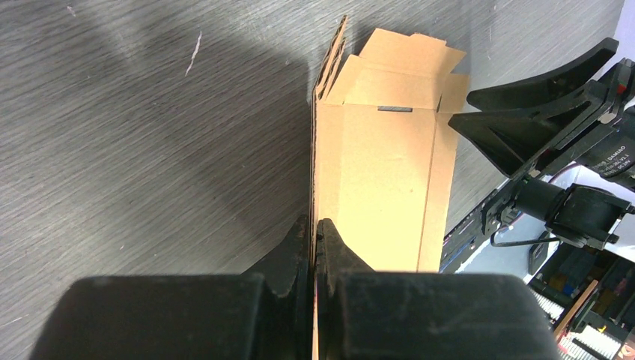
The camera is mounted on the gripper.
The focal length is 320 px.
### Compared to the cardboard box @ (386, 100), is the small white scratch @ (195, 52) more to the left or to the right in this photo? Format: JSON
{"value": "left"}

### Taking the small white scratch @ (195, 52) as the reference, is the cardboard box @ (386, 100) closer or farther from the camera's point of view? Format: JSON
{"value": "farther"}

